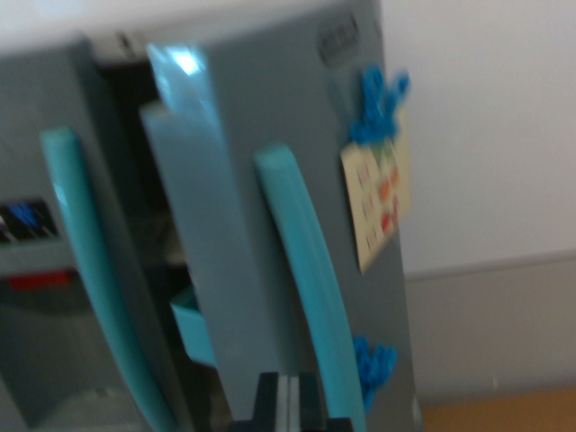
Looking through the camera, point (x=448, y=382) is about 0.610 m away.
Point (x=257, y=292) has a depth from the camera of 0.236 m.
Between point (x=543, y=265) and point (x=345, y=365), the nearer to the camera turns out to be point (x=345, y=365).
Out of point (x=229, y=53) and point (x=295, y=29), the one further from the camera is point (x=295, y=29).
